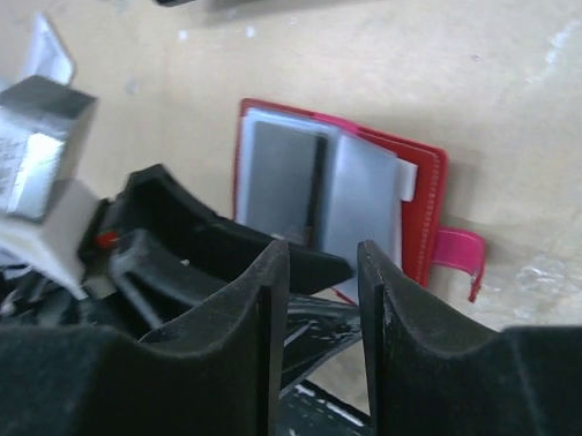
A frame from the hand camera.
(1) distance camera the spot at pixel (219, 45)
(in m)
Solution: 0.317 meters
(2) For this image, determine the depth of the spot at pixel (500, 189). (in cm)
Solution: 21.2 centimeters
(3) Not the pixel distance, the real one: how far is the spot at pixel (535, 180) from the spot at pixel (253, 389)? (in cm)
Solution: 17.8 centimeters
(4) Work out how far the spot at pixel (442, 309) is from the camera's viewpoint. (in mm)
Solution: 87 millimeters
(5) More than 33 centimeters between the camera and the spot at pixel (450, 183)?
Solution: no
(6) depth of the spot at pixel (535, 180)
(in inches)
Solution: 7.9 inches
